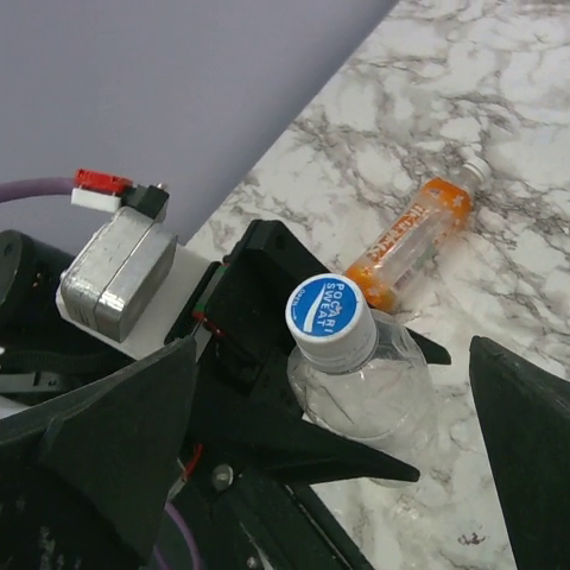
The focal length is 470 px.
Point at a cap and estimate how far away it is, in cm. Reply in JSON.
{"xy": [328, 315], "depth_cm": 16.5}
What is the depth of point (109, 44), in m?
0.57
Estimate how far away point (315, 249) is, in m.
0.64
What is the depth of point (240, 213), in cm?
73.2
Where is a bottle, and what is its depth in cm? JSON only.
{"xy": [358, 368], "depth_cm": 18.1}
